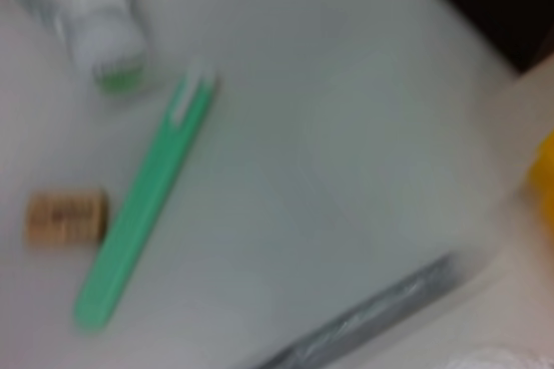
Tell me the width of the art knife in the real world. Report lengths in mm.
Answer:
17
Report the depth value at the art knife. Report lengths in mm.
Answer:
280
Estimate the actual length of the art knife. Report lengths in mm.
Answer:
134
